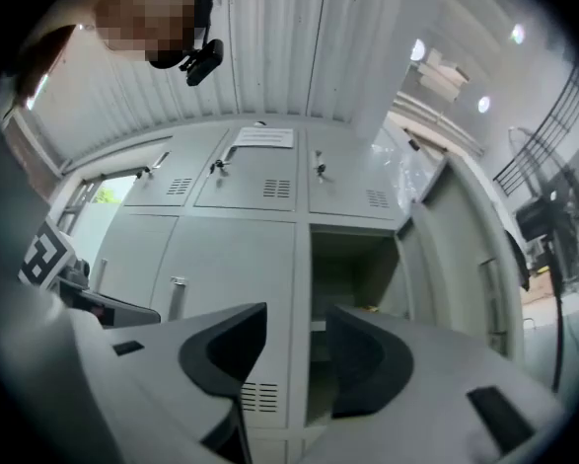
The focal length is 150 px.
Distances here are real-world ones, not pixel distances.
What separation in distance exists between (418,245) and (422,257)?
0.028 meters

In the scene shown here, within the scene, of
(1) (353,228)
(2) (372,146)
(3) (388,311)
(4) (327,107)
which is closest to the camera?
(1) (353,228)

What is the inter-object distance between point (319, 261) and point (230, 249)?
1.550ft

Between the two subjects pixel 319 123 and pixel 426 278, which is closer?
pixel 426 278

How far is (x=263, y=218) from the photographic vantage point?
33.5 centimetres

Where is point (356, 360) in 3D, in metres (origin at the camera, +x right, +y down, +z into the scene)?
(0.035, 0.069, 0.060)

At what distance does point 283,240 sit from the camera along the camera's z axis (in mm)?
312

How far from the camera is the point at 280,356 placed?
21.0cm

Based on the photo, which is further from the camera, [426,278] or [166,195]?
[166,195]

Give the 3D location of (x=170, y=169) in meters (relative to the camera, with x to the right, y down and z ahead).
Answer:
(-0.405, -0.211, 0.407)

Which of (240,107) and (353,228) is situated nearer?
(353,228)

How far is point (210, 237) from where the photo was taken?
1.001ft

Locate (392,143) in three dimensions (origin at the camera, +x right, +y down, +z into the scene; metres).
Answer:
(1.292, -1.128, 1.482)

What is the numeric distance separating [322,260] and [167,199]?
0.617 metres

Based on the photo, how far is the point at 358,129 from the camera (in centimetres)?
119.2

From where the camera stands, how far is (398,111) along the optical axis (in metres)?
2.367

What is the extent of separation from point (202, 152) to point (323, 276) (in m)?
0.715

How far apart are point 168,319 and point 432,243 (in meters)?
0.513

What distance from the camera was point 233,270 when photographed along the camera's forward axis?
0.905 feet

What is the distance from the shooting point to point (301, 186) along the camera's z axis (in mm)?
388

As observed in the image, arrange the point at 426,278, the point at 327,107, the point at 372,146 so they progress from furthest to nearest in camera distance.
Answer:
the point at 327,107, the point at 372,146, the point at 426,278

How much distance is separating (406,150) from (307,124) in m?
1.351

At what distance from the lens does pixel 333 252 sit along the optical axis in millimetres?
530
